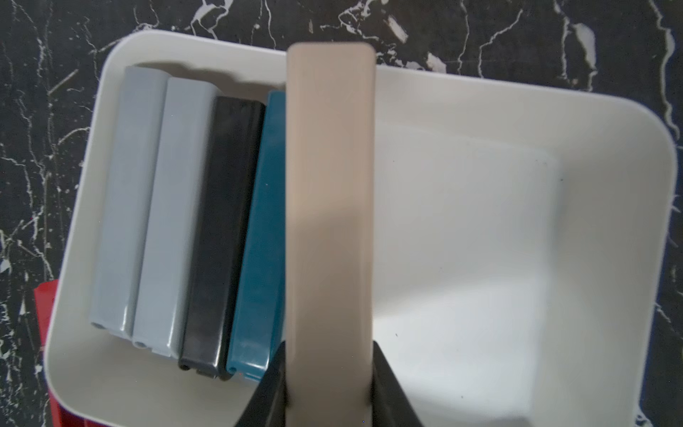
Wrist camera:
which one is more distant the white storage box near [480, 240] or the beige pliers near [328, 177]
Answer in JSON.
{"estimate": "white storage box"}
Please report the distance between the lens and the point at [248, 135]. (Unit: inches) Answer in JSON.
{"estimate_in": 4.7}
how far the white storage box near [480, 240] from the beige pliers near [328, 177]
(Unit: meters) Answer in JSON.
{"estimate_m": 0.120}
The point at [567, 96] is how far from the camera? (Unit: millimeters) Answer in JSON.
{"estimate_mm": 104}
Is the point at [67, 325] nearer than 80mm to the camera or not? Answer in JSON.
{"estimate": false}
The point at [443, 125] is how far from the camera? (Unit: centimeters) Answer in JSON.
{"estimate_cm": 14.1}
